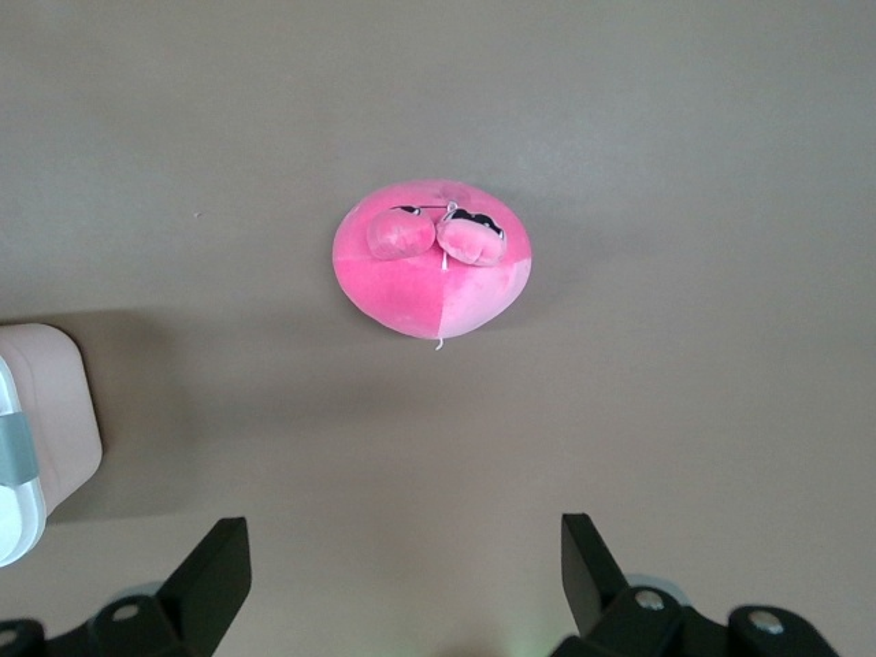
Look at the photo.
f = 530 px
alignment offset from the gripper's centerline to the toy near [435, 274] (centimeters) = 0.9 right and 7.4 up
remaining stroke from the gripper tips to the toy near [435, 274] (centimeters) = 28.5
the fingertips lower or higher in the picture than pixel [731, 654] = higher
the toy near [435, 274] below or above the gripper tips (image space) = above
